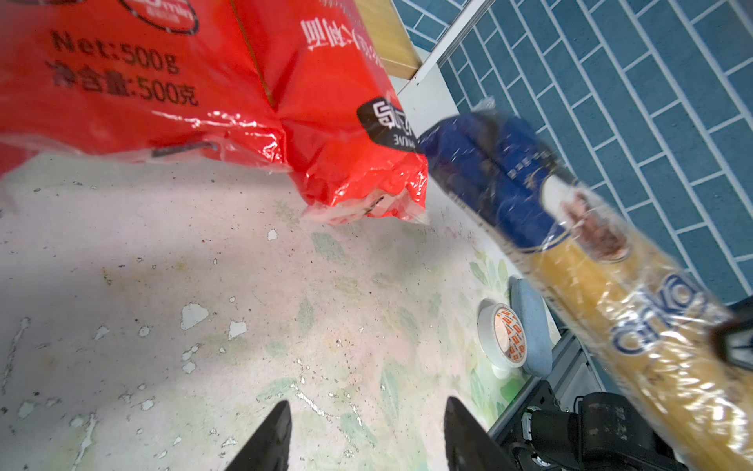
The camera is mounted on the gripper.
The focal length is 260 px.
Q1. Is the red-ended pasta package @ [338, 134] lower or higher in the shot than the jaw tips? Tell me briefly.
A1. The red-ended pasta package @ [338, 134] is higher in the shot.

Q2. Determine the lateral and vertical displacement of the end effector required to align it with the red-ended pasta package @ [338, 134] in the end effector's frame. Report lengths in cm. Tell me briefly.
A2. Move the gripper 1.3 cm left and 7.9 cm up.

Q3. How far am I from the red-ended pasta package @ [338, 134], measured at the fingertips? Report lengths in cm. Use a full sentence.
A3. Measured from the fingertips, the red-ended pasta package @ [338, 134] is 10.0 cm away.

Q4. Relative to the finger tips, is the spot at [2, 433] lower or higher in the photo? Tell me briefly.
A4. The spot at [2, 433] is lower in the photo.

